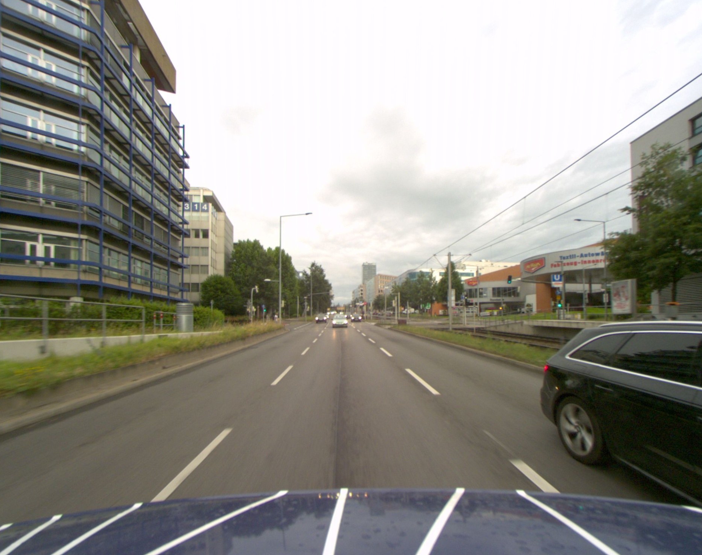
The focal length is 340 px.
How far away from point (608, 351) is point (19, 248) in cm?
3386

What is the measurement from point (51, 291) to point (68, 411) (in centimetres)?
2037

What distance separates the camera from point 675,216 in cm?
2711

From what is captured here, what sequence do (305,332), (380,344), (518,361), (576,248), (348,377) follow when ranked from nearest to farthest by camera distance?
(518,361), (348,377), (380,344), (305,332), (576,248)

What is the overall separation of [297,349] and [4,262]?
18.3 meters

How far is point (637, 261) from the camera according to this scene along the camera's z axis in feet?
106

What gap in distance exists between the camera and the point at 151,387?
8.22m

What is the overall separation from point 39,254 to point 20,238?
2548 mm

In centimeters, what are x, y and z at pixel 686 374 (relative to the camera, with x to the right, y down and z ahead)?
(329, 97, 337)

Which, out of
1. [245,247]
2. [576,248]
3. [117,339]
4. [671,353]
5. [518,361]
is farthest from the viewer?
[576,248]

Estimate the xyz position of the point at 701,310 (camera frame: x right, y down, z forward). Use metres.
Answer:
(34.98, 3.43, 35.08)

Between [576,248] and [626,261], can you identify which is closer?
[626,261]

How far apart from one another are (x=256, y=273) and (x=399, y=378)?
5845cm

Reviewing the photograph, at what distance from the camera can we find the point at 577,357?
356 cm

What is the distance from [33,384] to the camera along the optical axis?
5.99 m

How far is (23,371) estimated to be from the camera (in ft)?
21.6

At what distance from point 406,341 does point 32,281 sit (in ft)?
72.1

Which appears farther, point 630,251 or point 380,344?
point 630,251

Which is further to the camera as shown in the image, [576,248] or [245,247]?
[576,248]

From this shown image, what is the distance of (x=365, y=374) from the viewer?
9162 millimetres

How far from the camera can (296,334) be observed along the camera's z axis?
28543 millimetres

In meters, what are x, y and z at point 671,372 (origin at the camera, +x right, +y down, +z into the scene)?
(3.20, 0.97, 3.43)

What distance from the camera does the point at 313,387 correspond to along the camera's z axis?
7798mm
